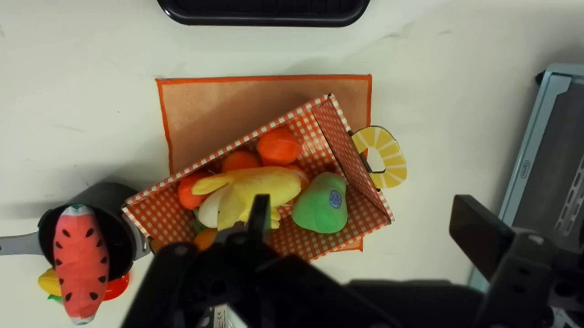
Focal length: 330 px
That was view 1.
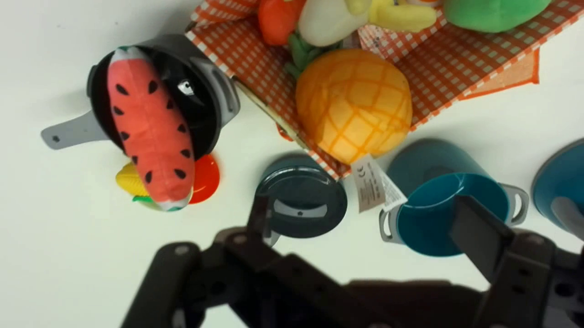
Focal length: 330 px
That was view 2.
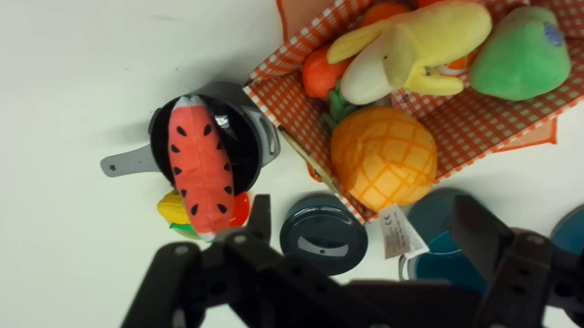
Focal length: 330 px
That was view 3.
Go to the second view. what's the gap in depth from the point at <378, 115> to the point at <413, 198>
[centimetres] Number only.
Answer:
19.5
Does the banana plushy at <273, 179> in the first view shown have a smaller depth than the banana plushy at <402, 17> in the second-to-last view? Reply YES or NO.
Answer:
NO
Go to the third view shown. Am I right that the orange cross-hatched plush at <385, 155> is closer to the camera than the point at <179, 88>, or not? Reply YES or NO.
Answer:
YES
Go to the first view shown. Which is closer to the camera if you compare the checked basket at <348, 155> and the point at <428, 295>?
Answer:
point at <428, 295>
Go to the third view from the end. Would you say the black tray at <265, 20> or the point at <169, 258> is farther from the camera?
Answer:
black tray at <265, 20>
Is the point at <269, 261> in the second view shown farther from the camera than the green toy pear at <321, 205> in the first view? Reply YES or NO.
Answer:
NO
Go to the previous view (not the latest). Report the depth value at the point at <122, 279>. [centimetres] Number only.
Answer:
53.4
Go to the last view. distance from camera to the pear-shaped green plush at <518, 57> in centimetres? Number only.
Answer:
25.7
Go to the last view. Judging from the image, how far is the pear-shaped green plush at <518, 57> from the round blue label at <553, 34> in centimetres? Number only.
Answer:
3.0
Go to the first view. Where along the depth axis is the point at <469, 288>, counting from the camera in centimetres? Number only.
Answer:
9.5
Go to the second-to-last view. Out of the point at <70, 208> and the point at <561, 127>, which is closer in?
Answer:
point at <561, 127>
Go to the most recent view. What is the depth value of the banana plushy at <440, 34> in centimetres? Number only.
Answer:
25.0
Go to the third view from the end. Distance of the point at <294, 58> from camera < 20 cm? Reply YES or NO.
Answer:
NO
